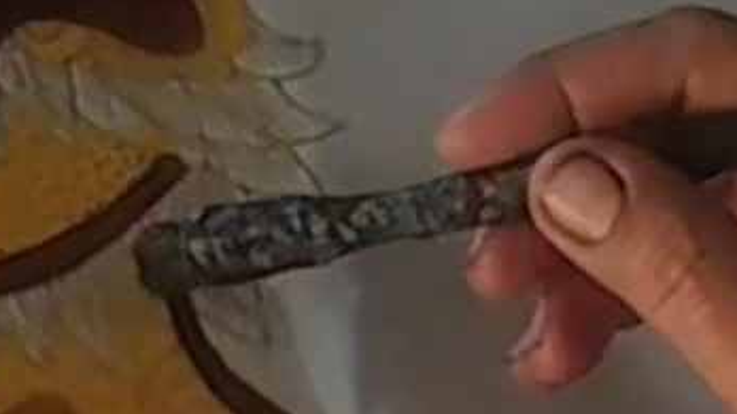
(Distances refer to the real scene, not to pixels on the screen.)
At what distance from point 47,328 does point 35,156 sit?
47 millimetres

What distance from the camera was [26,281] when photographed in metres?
0.38

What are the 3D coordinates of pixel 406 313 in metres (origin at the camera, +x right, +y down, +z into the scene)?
(0.009, 0.025, 0.388)

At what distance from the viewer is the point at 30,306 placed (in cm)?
37.8

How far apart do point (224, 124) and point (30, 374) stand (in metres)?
0.08

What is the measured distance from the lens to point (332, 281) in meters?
0.39

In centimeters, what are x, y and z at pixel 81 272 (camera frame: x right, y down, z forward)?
(-6.8, 1.5, 38.5)

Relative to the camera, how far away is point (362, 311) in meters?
0.39

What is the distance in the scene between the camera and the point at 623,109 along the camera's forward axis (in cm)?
30.2

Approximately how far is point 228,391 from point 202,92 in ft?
0.27

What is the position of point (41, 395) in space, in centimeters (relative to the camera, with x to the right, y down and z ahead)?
(-7.3, 4.2, 36.6)

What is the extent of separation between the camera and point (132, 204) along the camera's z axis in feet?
1.30

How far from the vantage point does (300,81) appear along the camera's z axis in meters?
0.42

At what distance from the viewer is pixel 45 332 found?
37.5 centimetres

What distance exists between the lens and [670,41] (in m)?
0.30
